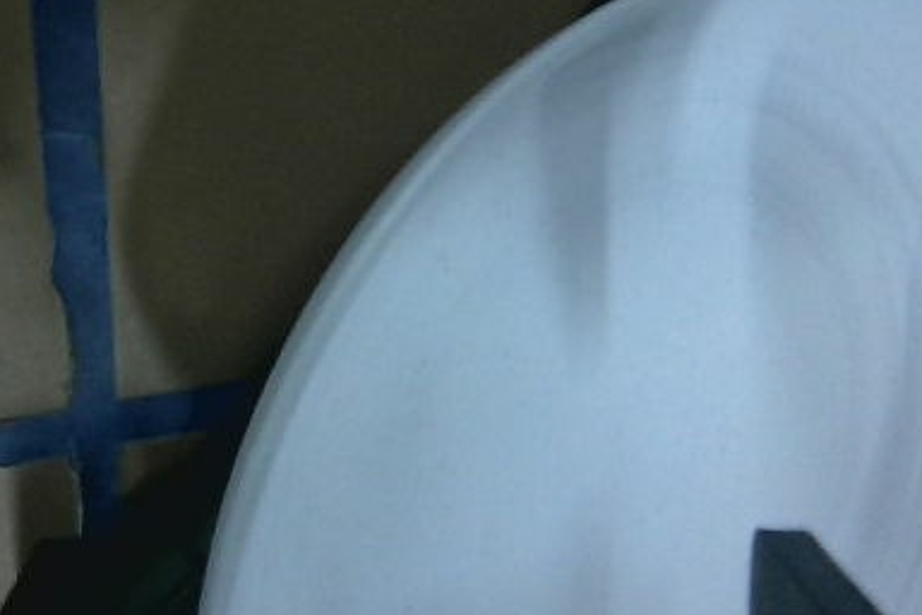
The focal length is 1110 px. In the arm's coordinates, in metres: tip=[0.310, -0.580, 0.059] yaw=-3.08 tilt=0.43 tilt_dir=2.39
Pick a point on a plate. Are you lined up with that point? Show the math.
Plate: pixel (735, 270)
Going straight down, the gripper lands at: (300, 348)
Gap right in the image ≈ 0.081 m
Gap up in the image ≈ 0.012 m
Image right, in the arm's axes = (cos(yaw), sin(yaw)) = (cos(-3.08), sin(-3.08)) = (-0.998, -0.062)
Image up, in the arm's axes = (-sin(yaw), cos(yaw)) = (0.062, -0.998)
Move = gap right × image right + gap up × image up = 0.081 × (-0.998, -0.062) + 0.012 × (0.062, -0.998) = (-0.080, -0.017) m
Goal = tip + move = (0.310, -0.580) + (-0.080, -0.017) = (0.230, -0.597) m
Distance to move = √((-0.080)² + (-0.017)²) = 0.082 m
Lined up (within 0.02 m)? 0.082 ≥ 0.02, so no
